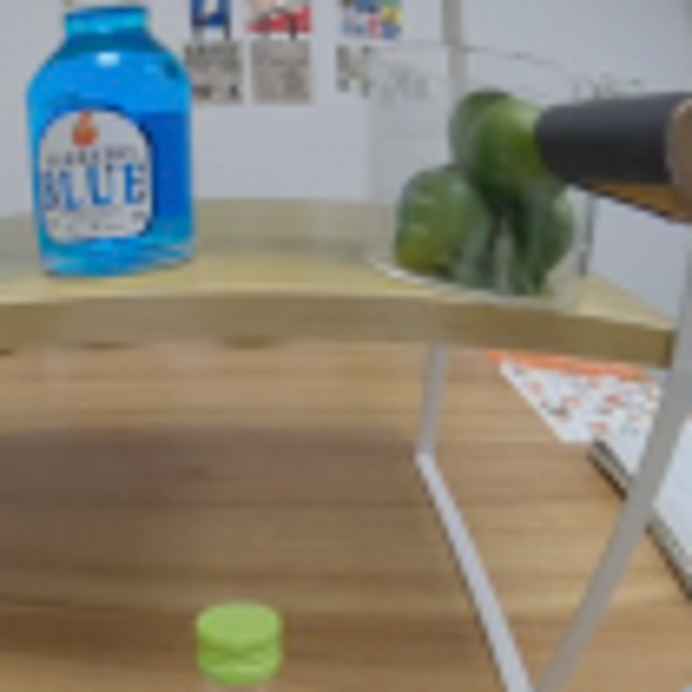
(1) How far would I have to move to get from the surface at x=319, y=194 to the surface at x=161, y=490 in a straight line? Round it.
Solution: I get 168 cm.
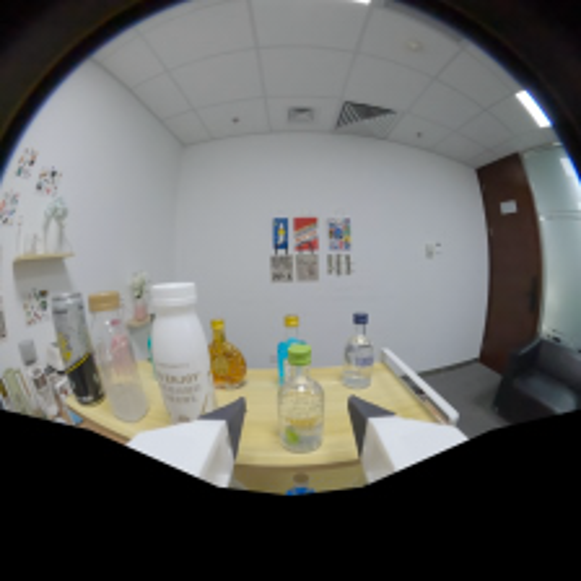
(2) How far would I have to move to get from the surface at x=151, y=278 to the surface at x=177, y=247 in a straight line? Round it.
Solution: I get 50 cm.
